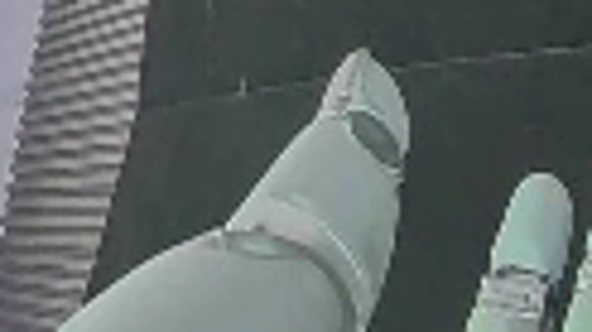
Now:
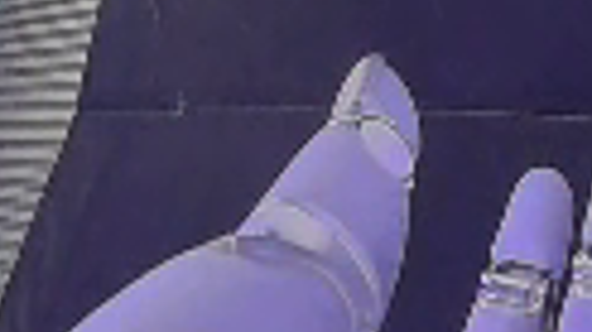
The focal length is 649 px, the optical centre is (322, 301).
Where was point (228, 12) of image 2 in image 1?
out of view
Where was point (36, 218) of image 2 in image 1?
[108, 222]
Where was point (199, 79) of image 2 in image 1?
[259, 58]
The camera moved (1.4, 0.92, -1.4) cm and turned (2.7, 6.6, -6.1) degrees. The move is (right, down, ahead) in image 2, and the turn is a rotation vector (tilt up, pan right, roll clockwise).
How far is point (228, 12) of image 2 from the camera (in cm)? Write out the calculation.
In image 1: out of view, so can't triangulate
Depth by eye ≈ 98.6 cm
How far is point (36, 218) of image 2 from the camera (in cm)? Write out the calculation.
In image 1: (108, 222)
Lens distortion: too large to triangulate
Depth by eye ≈ 108.5 cm
